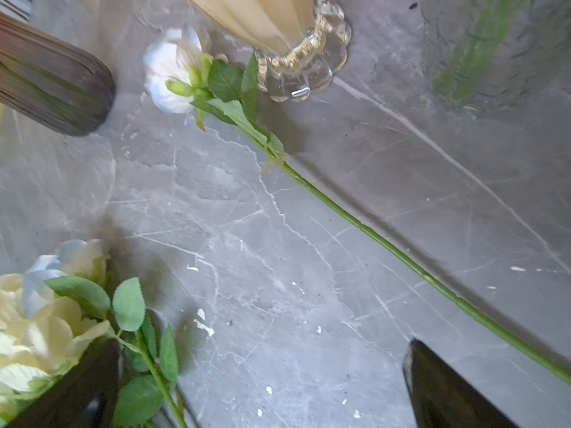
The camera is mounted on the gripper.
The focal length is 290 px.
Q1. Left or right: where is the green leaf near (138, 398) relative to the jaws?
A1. Pretty sure it's left.

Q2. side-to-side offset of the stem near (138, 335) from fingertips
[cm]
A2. It's 11.6cm left.

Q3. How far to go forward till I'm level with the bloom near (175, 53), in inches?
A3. 8.8in from the fingertips.

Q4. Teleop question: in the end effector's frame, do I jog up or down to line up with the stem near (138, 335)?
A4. Move the gripper down.

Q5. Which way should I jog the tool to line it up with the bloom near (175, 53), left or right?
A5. Left.

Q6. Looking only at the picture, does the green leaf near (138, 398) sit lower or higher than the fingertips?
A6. The green leaf near (138, 398) is lower in the picture.

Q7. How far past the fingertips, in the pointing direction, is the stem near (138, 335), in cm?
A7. Roughly 12.6cm ahead of the tips.

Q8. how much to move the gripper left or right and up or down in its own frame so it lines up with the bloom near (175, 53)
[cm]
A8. The gripper should go 7.7cm left and 7.4cm up.

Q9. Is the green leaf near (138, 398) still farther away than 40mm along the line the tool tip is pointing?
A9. Yes.

